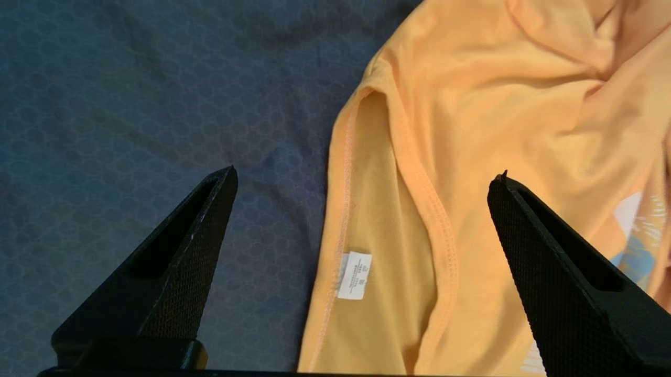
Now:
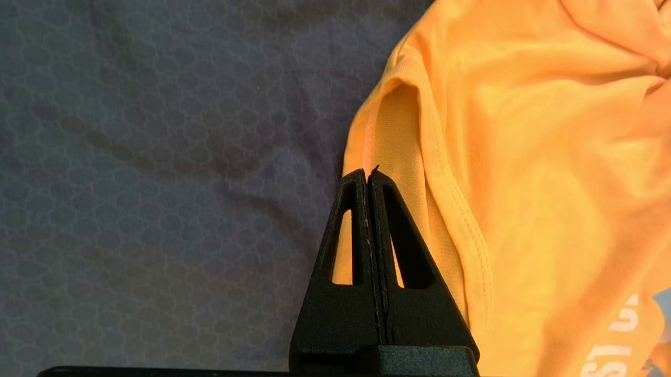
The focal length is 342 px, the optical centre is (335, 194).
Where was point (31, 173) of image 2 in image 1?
[88, 163]
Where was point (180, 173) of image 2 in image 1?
[199, 163]
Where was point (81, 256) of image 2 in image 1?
[124, 227]
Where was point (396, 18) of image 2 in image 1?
[373, 35]
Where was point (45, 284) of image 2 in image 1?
[98, 248]
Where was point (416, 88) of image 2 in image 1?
[384, 94]
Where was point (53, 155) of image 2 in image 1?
[103, 149]
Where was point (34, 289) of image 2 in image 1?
[90, 252]
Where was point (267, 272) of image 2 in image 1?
[268, 242]
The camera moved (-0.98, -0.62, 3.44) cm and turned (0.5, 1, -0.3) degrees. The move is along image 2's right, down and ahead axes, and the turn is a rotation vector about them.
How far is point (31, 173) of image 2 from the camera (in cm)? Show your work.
In image 1: (88, 163)
Lens distortion: small
Without the rotation = (88, 163) rotated by (-0.5, -1, 0.3) degrees = (79, 164)
Shift in x = 79 − 31 = 48 px
Pixels from centre = 79 − 335 = -256 px
Depth = (focal length × move right − pixels from centre × move ahead) ÷ shift = (342 × (-0.98) − (-256) × 3.44) ÷ 48 = (-335.16 − (-880.64)) ÷ 48 = 545.48 ÷ 48 = 11.4 cm
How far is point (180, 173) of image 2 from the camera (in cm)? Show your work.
In image 1: (199, 163)
Lens distortion: small
Without the rotation = (199, 163) rotated by (-0.5, -1, 0.3) degrees = (192, 165)
Shift in x = 192 − 180 = 12 px
Pixels from centre = 192 − 335 = -143 px
Depth = (focal length × move right − pixels from centre × move ahead) ÷ shift = (342 × (-0.98) − (-143) × 3.44) ÷ 12 = (-335.16 − (-491.92)) ÷ 12 = 156.76 ÷ 12 = 13.1 cm
